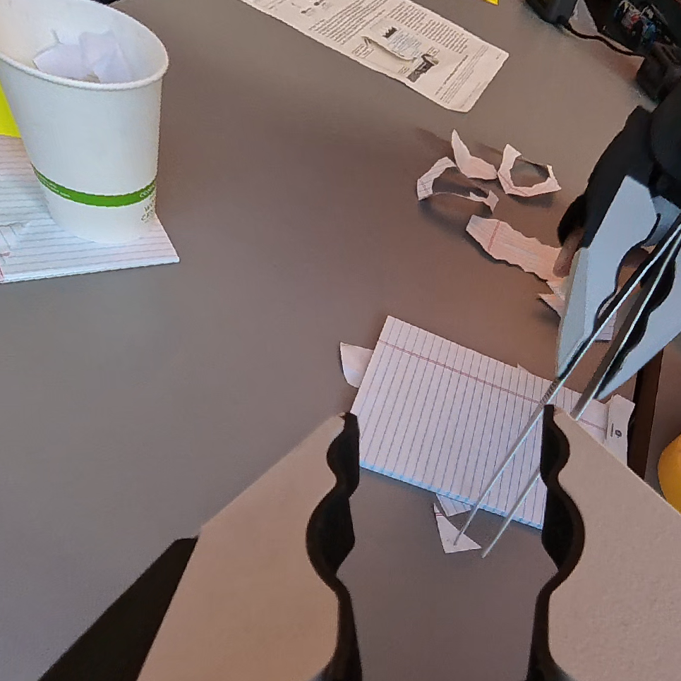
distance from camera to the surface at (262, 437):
35.6 cm.
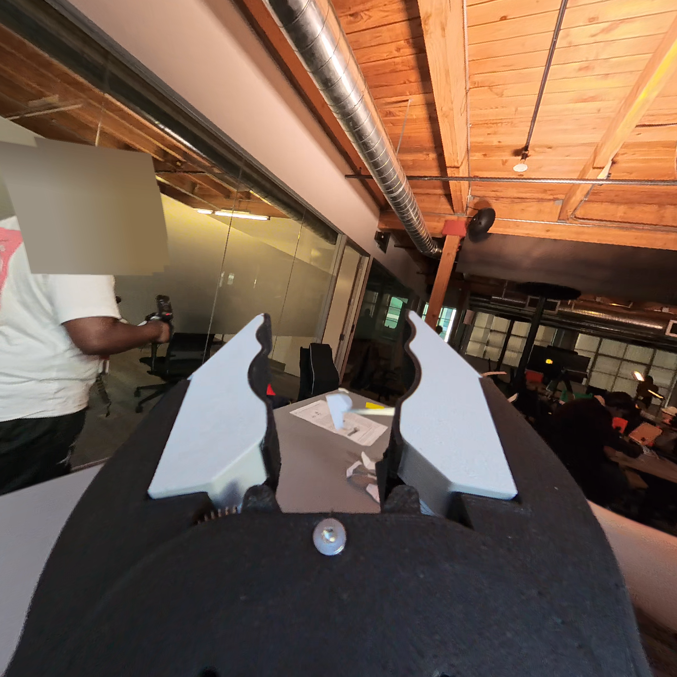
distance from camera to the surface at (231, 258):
244.3 cm.
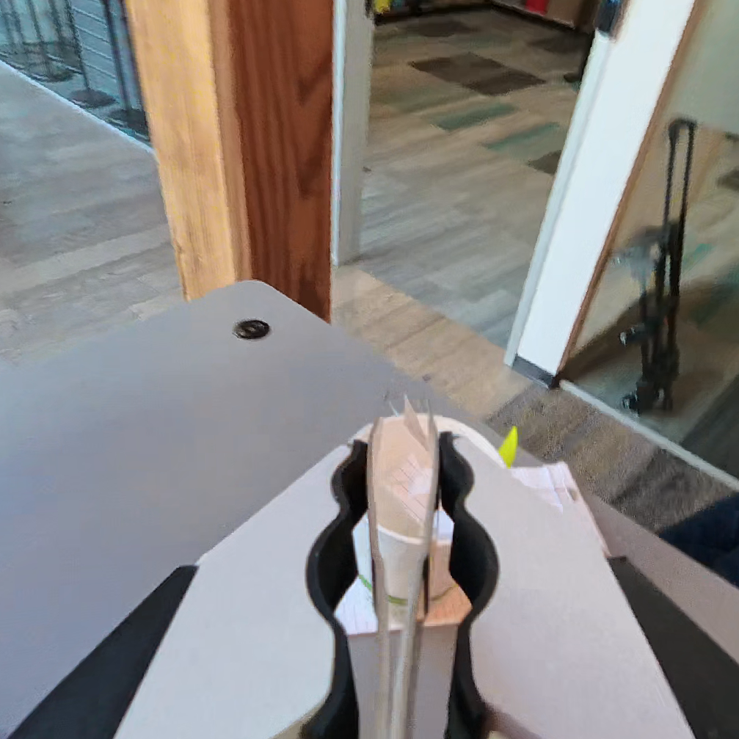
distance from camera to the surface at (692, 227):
351.5 cm.
